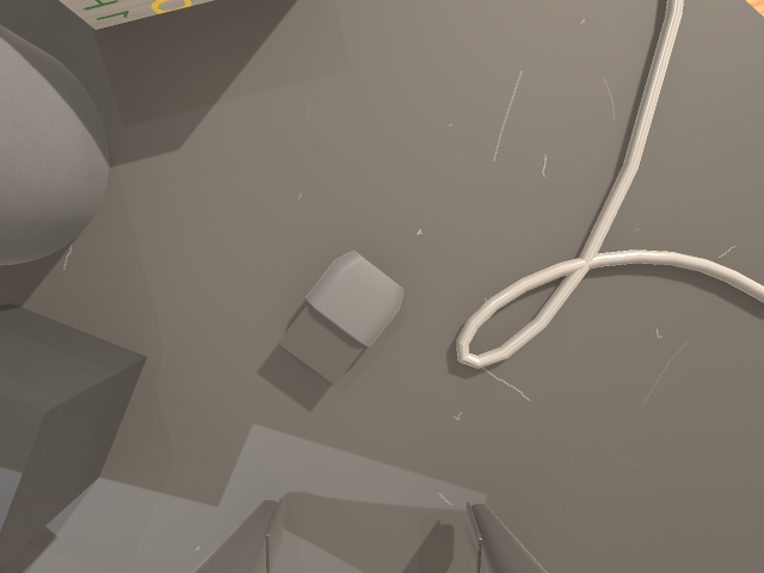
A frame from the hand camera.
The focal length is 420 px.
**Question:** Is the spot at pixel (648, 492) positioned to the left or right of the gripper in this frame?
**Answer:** right

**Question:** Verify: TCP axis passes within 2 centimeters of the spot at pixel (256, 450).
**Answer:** Nope.

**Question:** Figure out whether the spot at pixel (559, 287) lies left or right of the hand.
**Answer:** right

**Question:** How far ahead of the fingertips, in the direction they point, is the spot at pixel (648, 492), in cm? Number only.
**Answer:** 1.2

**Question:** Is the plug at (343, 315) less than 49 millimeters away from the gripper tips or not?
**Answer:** Nope.

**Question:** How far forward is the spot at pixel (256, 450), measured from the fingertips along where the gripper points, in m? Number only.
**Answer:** 0.006

